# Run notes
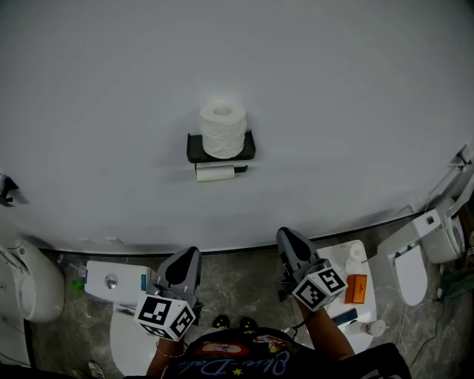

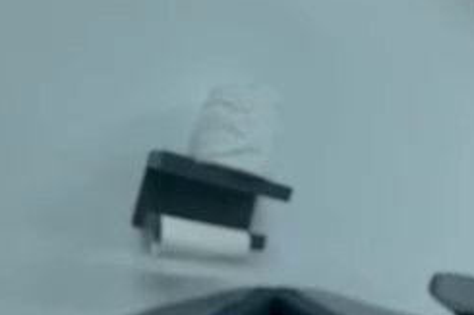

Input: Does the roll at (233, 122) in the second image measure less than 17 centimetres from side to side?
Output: Yep.
